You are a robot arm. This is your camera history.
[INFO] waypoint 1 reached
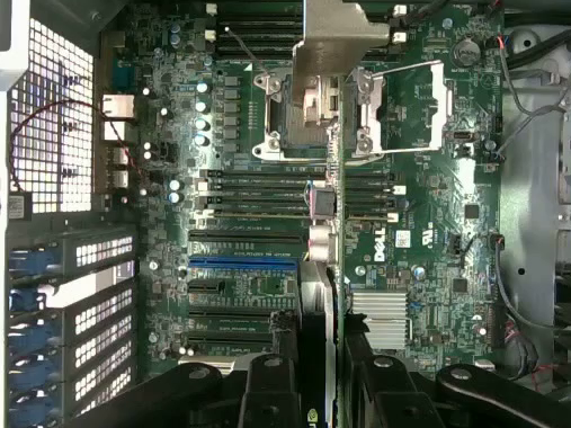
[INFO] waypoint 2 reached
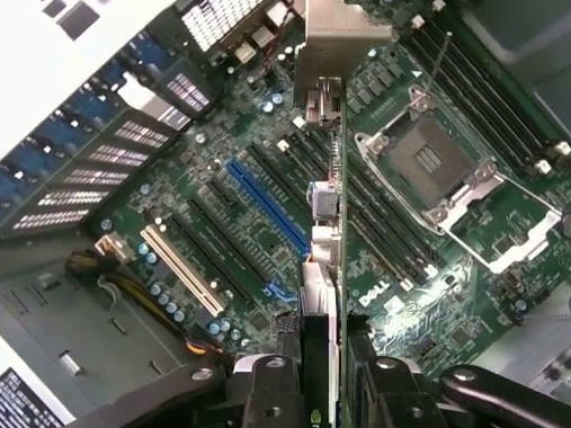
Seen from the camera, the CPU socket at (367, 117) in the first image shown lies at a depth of 33.5 centimeters.
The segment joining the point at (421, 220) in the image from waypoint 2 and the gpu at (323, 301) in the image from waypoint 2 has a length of 21.8 centimeters.
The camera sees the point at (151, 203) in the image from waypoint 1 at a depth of 35.8 centimeters.
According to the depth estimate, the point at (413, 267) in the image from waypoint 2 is 34.2 centimeters from the camera.
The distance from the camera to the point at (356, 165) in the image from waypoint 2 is 34.1 centimeters.
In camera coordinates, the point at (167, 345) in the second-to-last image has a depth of 36.2 centimeters.
